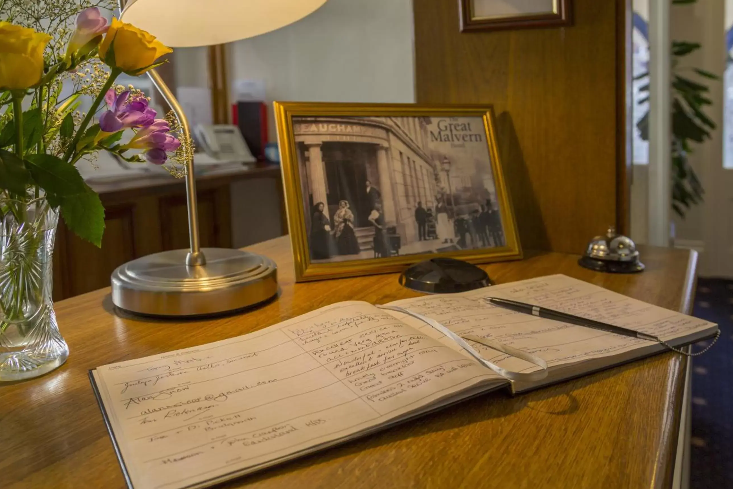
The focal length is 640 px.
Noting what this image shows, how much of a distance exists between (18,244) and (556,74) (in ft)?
2.88

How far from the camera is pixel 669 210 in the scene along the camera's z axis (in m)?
2.27

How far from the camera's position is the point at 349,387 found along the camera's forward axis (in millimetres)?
560

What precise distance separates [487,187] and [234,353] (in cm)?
60

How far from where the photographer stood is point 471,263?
1031mm

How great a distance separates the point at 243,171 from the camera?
2.69 m

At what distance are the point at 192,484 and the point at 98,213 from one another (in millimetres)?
300

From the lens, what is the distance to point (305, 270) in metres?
0.95

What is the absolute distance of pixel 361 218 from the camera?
3.32ft

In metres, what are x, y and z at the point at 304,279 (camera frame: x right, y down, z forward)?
(-0.09, 0.05, 0.95)

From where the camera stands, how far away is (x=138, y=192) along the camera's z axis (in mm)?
2172

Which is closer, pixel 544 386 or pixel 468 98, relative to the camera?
pixel 544 386

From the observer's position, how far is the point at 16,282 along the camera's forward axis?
63cm

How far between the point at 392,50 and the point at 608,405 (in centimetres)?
248

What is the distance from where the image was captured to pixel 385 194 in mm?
1033

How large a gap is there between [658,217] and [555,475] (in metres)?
1.95

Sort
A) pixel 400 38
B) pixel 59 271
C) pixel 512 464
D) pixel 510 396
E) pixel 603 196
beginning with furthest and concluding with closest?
pixel 400 38 → pixel 59 271 → pixel 603 196 → pixel 510 396 → pixel 512 464

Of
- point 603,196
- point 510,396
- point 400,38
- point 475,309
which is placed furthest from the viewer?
point 400,38

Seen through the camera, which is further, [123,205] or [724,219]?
[724,219]

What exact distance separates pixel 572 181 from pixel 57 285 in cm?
160

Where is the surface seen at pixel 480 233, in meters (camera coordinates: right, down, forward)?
(0.19, -0.02, 1.07)

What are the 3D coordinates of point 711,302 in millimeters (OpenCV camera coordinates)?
(1661, 280, 3124)
